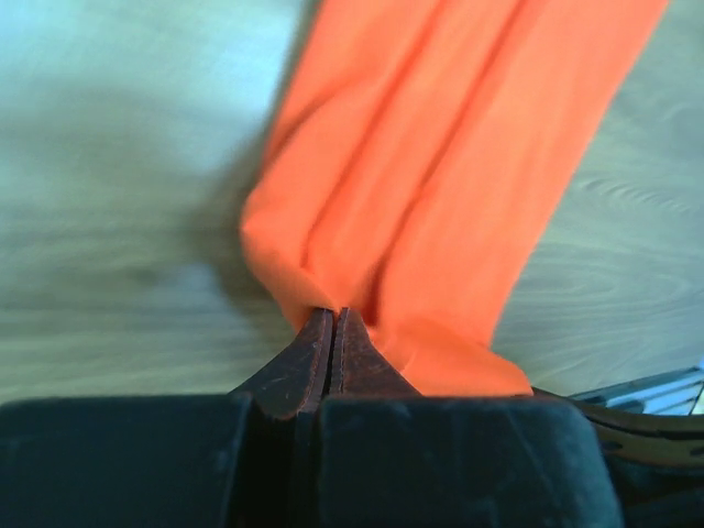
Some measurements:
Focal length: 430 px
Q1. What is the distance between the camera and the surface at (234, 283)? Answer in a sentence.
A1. Measured from the camera, the surface at (234, 283) is 0.191 m away.

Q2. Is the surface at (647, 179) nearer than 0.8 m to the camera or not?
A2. yes

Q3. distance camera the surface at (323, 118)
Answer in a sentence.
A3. Relative to the camera, the surface at (323, 118) sits at a depth of 0.180 m.

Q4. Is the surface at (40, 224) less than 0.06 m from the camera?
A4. no

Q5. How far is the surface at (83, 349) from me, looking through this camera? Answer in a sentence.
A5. Along the camera's viewing axis, the surface at (83, 349) is 0.165 m out.

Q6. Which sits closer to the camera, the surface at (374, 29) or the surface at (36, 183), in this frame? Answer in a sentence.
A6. In the depth comparison of the surface at (374, 29) and the surface at (36, 183), the closer one is the surface at (36, 183).

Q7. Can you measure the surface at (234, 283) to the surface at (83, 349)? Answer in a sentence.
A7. The distance of the surface at (234, 283) from the surface at (83, 349) is about 0.063 m.

